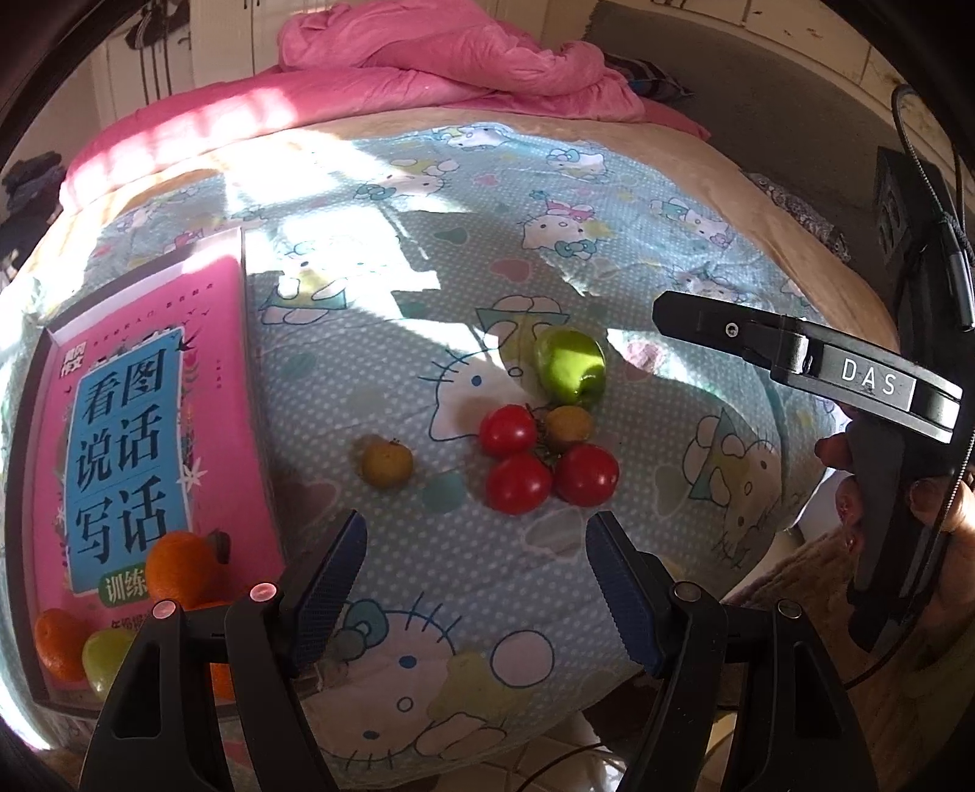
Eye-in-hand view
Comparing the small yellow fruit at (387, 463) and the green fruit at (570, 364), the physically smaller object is the small yellow fruit.
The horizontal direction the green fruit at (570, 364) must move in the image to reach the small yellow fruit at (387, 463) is left.
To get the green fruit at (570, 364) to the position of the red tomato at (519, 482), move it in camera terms 3.1cm to the left, 5.7cm down and 2.9cm back.
